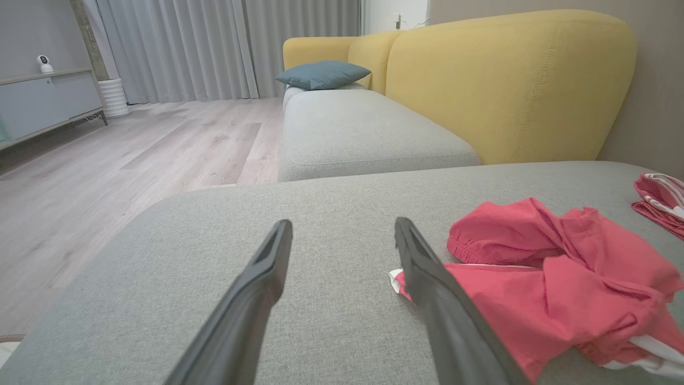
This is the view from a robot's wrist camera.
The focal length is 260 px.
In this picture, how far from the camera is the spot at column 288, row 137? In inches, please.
The camera is 32.3 inches from the spot at column 288, row 137.
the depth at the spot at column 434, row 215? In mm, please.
Its depth is about 357 millimeters.
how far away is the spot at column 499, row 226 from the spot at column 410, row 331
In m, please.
approx 0.125 meters
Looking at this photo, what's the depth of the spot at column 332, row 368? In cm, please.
Looks like 20.1 centimeters.
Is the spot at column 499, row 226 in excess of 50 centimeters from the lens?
nope
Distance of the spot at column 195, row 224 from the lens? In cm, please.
Approximately 36.7 centimeters.
